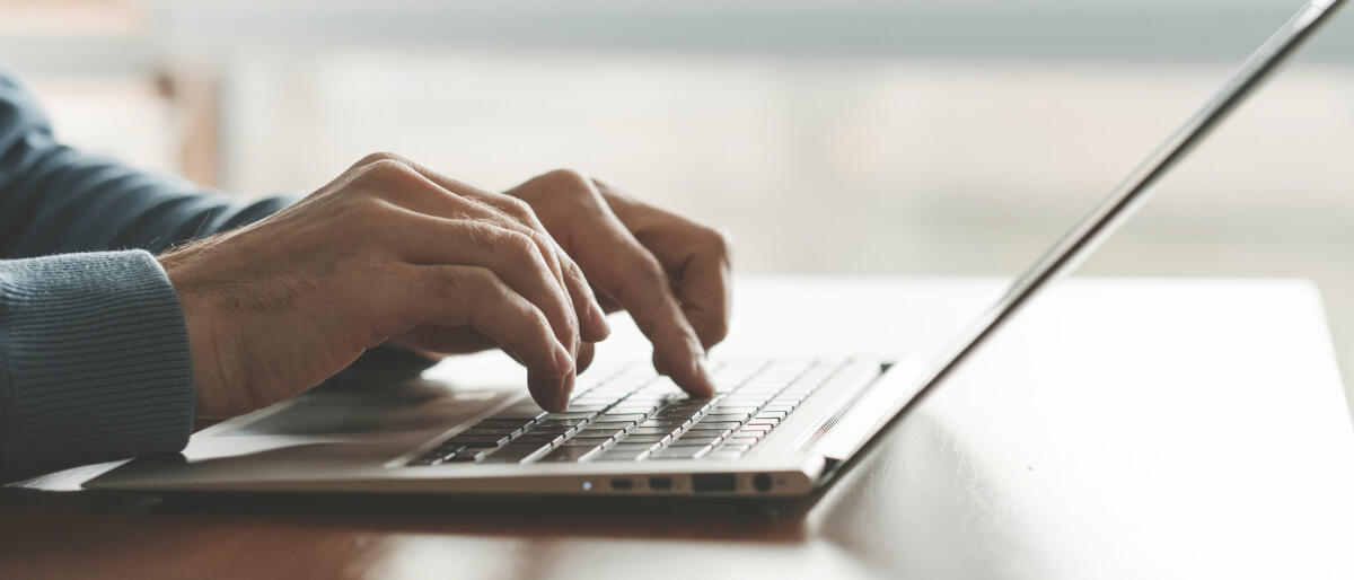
> distance camera the laptop keyboard
[centimeters] No need to be exact. Answer in a sentence.
The image puts the laptop keyboard at a depth of 83 cm.
